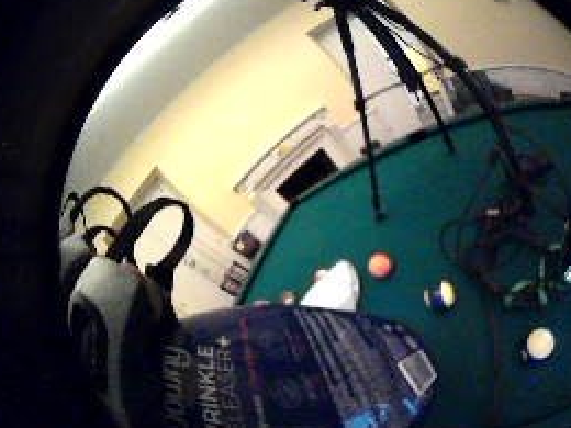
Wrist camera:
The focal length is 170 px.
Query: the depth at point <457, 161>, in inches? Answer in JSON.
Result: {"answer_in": 14.6}
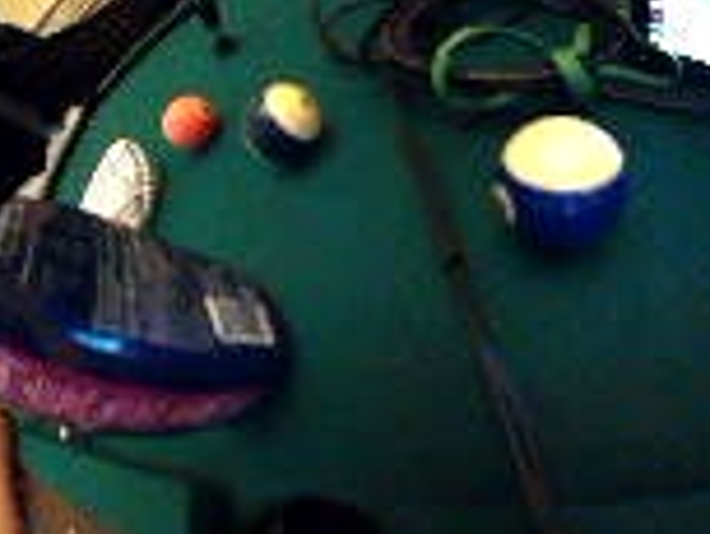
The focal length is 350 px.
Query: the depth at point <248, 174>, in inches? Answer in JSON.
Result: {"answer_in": 12.2}
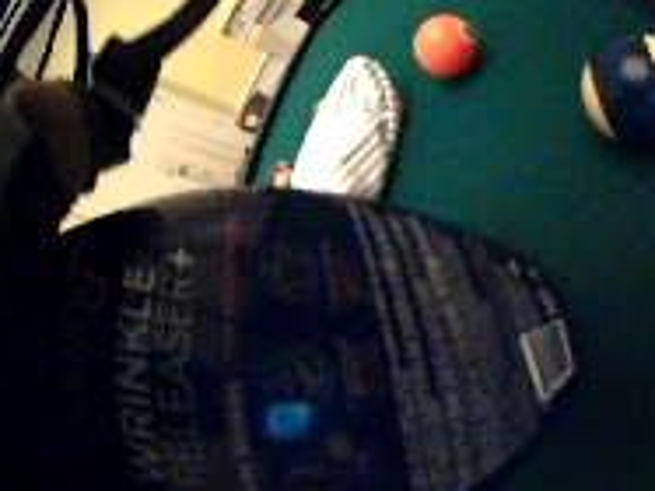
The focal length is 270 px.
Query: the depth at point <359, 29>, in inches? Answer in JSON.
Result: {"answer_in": 19.4}
